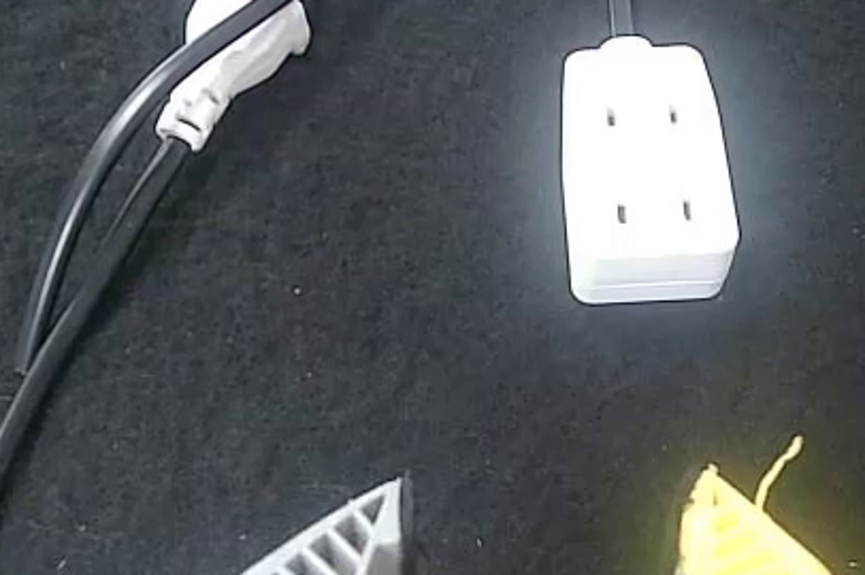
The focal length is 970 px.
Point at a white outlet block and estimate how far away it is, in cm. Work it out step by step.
Location: (650, 173)
Edges: (562, 175), (728, 163)
Size in the image = sqrt((728 - 562)^2 + (175 - 163)^2) = 166 px
Real size ≈ 3.1 cm
Distance = focal length * real size / size in the image = 970 * 3.1 / 166 = 18.1 cm
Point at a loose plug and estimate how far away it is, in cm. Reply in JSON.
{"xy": [263, 50], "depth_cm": 19.9}
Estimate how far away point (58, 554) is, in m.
0.171
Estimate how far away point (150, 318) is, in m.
0.189
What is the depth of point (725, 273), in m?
0.180
